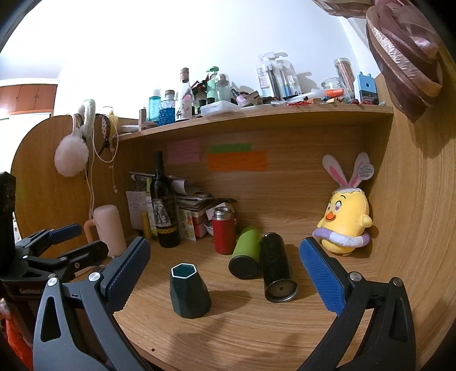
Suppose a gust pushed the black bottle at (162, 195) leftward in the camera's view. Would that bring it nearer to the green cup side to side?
no

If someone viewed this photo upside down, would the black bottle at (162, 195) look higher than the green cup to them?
no

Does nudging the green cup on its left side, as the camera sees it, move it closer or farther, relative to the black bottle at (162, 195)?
farther

